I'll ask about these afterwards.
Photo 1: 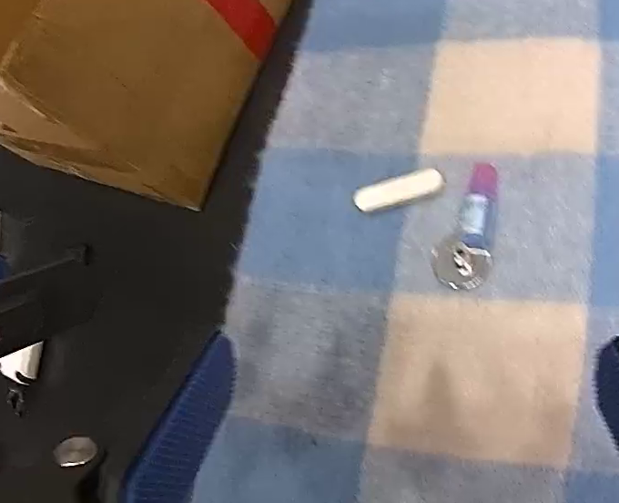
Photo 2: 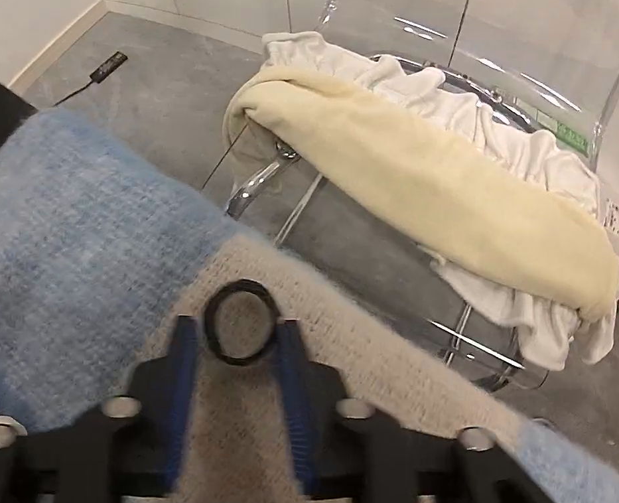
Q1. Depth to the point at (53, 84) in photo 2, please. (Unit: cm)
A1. It's roughly 114.3 centimeters from the lens.

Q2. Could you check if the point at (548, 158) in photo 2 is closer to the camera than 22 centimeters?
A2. no

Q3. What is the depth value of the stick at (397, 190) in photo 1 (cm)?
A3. Close to 38.3 centimeters.

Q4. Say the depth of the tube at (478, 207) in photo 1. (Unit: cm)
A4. The camera is 34.7 centimeters from the tube at (478, 207) in photo 1.

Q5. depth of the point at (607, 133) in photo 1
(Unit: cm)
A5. About 33.6 centimeters from the camera.

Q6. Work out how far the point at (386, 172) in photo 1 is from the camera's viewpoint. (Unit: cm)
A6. It's 39.9 centimeters away.

